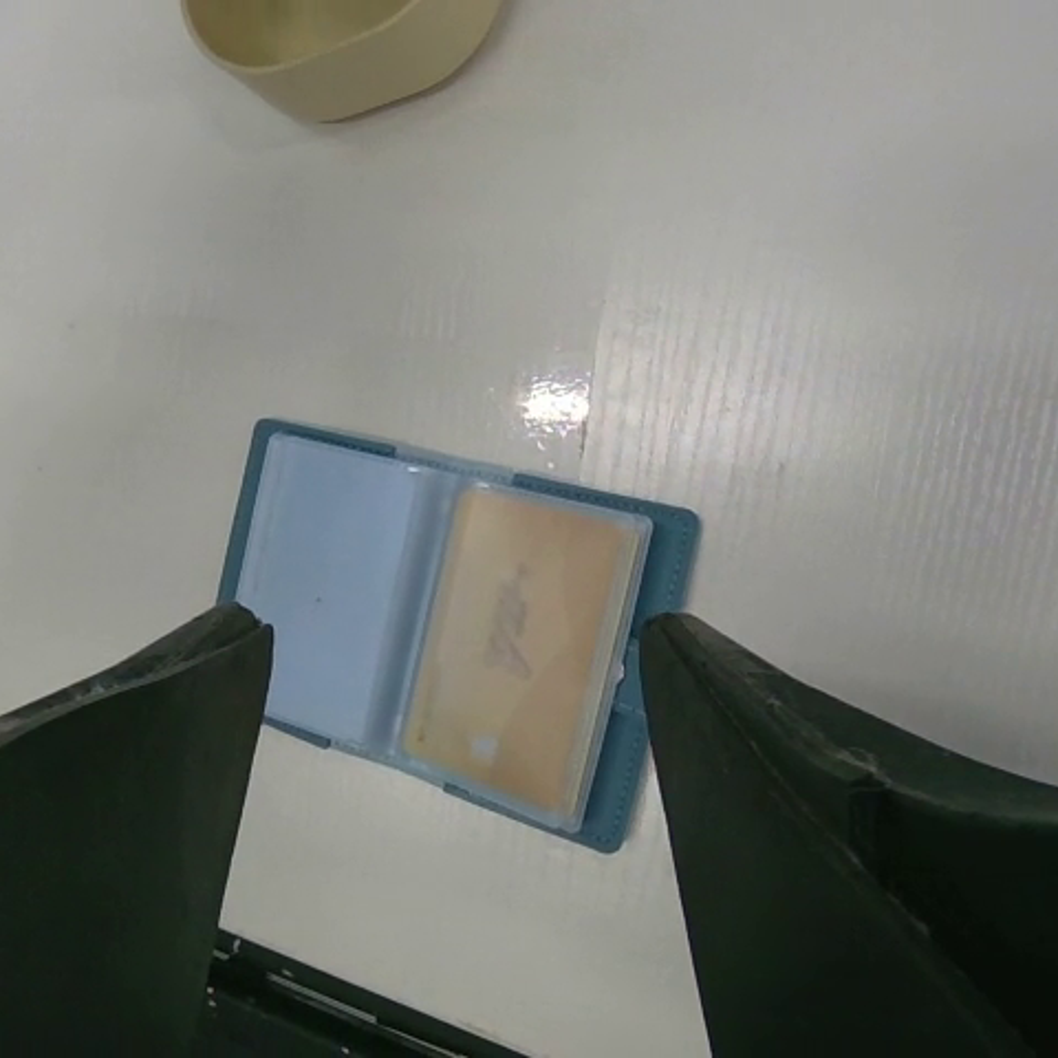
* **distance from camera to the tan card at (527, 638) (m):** 0.26
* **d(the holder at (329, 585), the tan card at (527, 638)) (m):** 0.07
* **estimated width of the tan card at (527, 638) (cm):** 6
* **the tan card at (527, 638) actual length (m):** 0.09
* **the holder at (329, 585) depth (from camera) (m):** 0.29
